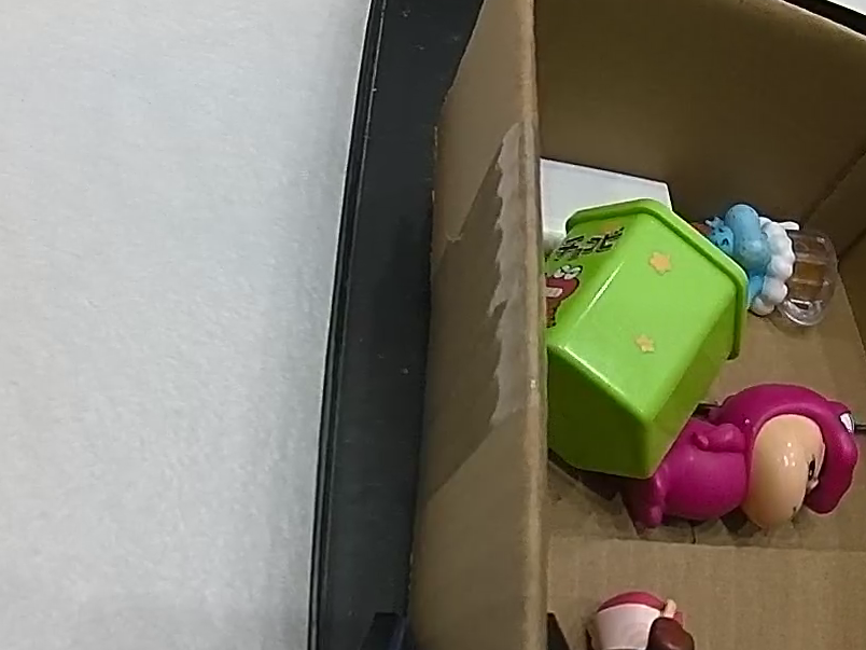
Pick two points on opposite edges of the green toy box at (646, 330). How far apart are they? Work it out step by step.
True size ≈ 6.8 cm
Edge pixels: (643, 199), (650, 478)
Size in the image = √((650 − 643)² + (478 − 199)²) = 279 px
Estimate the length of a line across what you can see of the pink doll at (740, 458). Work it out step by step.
True size ≈ 3.2 cm
Edge pixels: (740, 391), (740, 509)
Size in the image = 509 − 391 = 118 px
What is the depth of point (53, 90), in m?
0.242
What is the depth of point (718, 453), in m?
0.200
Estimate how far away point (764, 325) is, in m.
0.248
